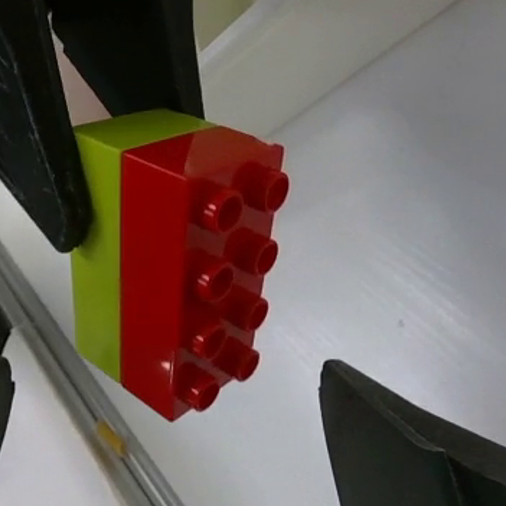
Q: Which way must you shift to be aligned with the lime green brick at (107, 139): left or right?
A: From what I can see, left.
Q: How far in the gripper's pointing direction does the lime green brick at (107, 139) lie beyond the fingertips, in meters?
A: About 0.021m, forward only.
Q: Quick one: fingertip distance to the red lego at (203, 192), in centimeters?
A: roughly 5.8cm
